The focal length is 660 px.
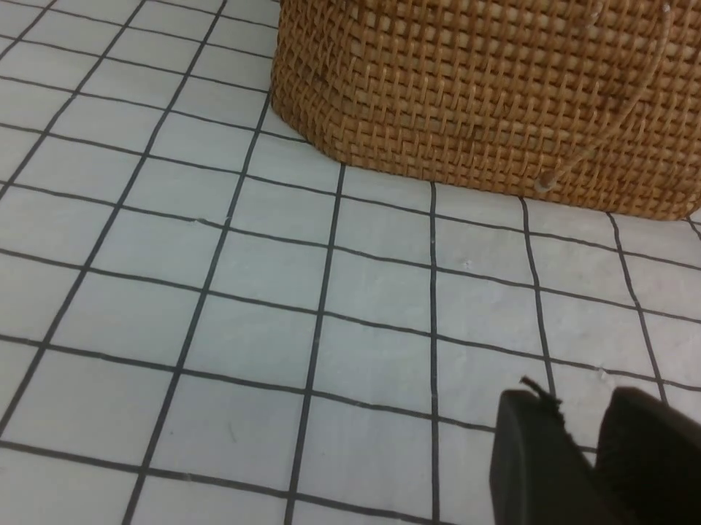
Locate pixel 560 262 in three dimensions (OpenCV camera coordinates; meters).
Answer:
(0.101, 0.000, 0.324)

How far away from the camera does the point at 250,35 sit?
42.1 cm

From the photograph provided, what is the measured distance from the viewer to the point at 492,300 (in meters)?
0.296

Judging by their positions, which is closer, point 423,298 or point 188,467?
point 188,467

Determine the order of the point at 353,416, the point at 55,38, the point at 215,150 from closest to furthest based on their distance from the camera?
the point at 353,416, the point at 215,150, the point at 55,38

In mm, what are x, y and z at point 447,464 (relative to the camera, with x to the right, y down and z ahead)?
(34, 71, 233)

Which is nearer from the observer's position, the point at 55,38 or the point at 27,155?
the point at 27,155

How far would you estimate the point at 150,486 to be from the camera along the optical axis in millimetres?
206

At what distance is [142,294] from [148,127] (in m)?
0.114

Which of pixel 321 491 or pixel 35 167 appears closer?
pixel 321 491

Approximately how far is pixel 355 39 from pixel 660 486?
0.243 metres

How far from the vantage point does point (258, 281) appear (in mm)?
275

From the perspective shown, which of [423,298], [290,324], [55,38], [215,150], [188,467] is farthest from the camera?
[55,38]

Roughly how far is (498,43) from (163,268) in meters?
0.175

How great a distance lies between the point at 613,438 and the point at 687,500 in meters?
0.020

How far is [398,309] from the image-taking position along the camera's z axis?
0.280 meters

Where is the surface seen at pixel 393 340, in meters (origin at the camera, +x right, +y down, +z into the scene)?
(0.017, 0.032, 0.267)

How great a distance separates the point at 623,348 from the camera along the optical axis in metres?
0.292

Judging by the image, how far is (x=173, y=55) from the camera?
0.387 meters

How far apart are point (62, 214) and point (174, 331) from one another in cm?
8.1

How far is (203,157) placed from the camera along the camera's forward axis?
0.326 meters

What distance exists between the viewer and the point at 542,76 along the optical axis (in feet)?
1.002

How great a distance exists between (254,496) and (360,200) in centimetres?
16.2
